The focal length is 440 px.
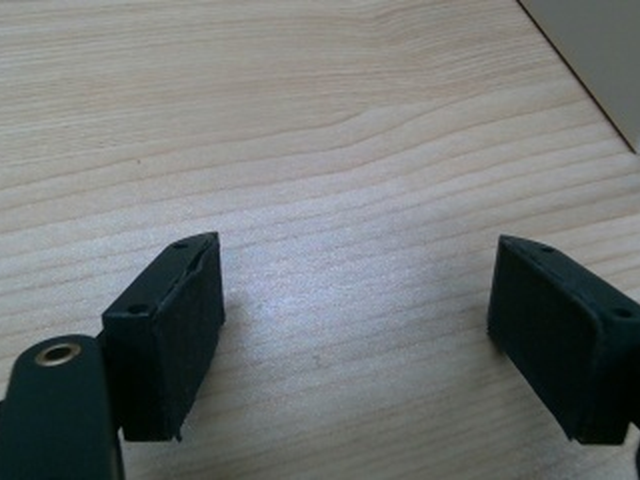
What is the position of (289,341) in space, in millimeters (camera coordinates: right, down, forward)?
(-8, 25, 106)

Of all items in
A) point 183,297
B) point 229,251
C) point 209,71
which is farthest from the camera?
point 209,71

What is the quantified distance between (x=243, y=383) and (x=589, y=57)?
0.149 metres

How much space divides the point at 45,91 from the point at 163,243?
76 mm

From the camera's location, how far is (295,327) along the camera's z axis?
10.7cm

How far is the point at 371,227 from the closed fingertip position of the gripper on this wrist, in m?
0.015

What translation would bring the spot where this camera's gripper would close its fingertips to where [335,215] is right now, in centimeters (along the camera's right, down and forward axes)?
(-0.4, -1.5, 1.0)

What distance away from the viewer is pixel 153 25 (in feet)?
0.533

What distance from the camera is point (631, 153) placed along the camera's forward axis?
136 mm

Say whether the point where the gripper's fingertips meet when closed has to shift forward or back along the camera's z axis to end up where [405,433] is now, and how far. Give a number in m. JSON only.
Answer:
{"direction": "back", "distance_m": 0.018}

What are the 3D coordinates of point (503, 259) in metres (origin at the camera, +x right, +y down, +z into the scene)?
(0.036, 0.004, 0.087)

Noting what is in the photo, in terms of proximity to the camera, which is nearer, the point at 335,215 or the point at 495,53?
the point at 335,215

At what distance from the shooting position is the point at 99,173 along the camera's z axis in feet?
0.422

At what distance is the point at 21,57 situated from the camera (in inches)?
6.00

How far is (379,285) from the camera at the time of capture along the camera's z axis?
0.113m

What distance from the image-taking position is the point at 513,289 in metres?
0.083

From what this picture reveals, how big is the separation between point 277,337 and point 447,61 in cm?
11.6

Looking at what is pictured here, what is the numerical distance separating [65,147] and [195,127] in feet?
0.132

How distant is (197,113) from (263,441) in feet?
0.332

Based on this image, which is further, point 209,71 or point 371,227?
point 209,71

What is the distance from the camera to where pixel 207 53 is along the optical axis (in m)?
0.155

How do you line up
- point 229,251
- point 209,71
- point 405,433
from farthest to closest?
1. point 209,71
2. point 229,251
3. point 405,433

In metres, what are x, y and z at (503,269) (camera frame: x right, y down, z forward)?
(0.036, 0.006, 0.087)

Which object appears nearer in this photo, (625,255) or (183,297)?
(183,297)

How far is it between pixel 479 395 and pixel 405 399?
17 mm

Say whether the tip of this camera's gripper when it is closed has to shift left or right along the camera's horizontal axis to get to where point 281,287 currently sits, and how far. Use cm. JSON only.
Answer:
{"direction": "left", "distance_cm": 1.9}

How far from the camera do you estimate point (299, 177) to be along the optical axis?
0.425 ft
